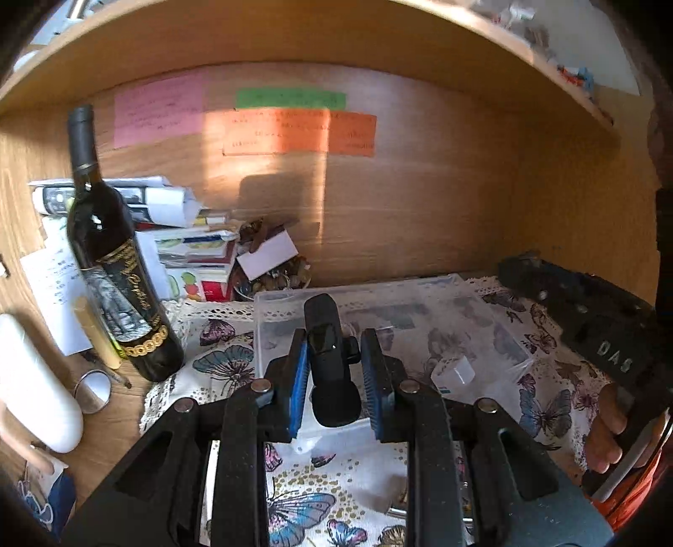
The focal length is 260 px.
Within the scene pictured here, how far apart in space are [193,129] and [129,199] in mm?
142

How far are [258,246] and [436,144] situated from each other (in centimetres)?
30.1

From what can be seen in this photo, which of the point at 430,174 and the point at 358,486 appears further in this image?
the point at 430,174

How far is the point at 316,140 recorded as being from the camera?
1.014ft

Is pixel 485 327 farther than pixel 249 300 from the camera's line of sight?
Yes

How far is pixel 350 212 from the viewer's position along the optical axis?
378 mm

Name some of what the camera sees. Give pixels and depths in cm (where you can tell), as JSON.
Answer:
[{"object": "wooden shelf", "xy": [294, 37]}, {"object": "small round mirror", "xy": [95, 389]}, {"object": "dark wine bottle", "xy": [113, 260]}, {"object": "butterfly cloth", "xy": [228, 362], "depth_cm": 24.9}, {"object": "clear plastic box", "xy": [378, 306]}, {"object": "white cylinder", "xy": [37, 383]}]

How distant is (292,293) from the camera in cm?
26.4

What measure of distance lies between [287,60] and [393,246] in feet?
1.074

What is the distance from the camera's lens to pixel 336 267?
41.9 centimetres

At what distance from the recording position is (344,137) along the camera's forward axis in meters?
0.314

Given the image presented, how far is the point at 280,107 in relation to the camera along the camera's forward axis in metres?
0.274

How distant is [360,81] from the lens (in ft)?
0.892

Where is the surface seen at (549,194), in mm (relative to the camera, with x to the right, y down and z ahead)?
(372, -136, 321)

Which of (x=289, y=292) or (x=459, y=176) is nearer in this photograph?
(x=289, y=292)

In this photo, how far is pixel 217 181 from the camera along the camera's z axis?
1.008 feet

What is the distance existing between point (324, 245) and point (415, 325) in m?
0.180

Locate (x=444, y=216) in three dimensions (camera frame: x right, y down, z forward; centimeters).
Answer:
(18.7, -9.6, 41.4)
